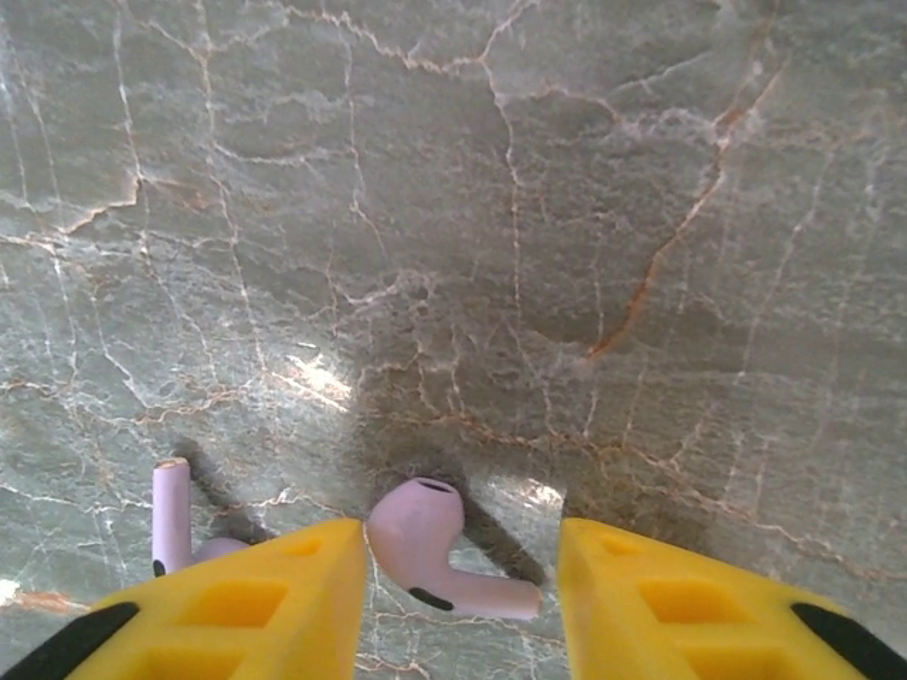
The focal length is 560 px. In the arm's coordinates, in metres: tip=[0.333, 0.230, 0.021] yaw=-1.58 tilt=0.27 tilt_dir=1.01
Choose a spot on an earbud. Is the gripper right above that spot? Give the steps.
Earbud: pixel (414, 527)
Spot straight below the gripper: (461, 543)
Gap right in the image ≈ -0.006 m
Gap up in the image ≈ 0.006 m
Image right, in the arm's axes = (cos(yaw), sin(yaw)) = (cos(-1.58), sin(-1.58)) = (-0.009, -1.000)
Image up, in the arm's axes = (-sin(yaw), cos(yaw)) = (1.000, -0.009)
Move = gap right * image right + gap up * image up = -0.006 * (-0.009, -1.000) + 0.006 * (1.000, -0.009) = (0.006, 0.006) m
New position = tip + move = (0.333, 0.230) + (0.006, 0.006) = (0.339, 0.236) m
Distance to move = sqrt(0.006^2 + 0.006^2) = 0.008 m
Lined up (within 0.02 m)? 0.008 < 0.02, so yes
